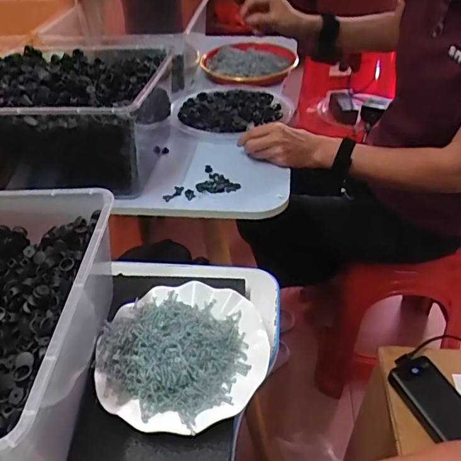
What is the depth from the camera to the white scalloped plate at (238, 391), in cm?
49.3
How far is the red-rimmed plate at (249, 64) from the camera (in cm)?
109.7
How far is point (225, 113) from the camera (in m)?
0.89
